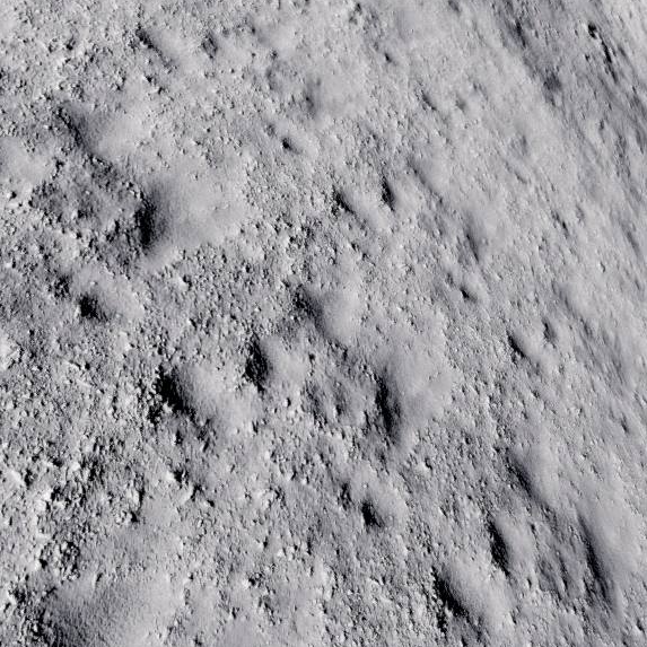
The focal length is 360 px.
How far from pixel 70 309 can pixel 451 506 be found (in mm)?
5349

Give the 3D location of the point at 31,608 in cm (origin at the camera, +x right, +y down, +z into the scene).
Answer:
(-245, 239, 308)

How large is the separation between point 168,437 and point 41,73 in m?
5.34

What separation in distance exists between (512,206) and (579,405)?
4448 mm

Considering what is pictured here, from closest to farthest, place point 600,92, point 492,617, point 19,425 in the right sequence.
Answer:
point 19,425
point 492,617
point 600,92

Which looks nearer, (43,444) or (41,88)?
(43,444)

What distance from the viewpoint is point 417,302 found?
6.07 m

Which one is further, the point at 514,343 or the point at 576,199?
the point at 576,199

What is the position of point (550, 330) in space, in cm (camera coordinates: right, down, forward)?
(451, 13, 716)

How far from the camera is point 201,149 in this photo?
5.52m

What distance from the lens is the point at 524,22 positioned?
11.7 m

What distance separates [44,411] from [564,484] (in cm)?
725

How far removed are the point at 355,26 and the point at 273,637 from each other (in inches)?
429

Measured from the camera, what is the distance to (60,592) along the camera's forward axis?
10.4 feet

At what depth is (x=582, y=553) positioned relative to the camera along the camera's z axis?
551 centimetres

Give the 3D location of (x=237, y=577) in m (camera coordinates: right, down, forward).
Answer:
(-0.87, 2.57, 3.70)

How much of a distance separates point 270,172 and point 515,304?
520cm

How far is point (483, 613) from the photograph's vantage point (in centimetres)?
454

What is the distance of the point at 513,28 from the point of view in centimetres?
1118

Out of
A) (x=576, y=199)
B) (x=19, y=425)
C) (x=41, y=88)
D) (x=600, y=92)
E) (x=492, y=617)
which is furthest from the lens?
(x=600, y=92)

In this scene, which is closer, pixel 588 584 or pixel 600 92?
pixel 588 584

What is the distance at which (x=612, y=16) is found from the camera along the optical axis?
1571 cm

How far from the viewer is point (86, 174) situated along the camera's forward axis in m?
4.73
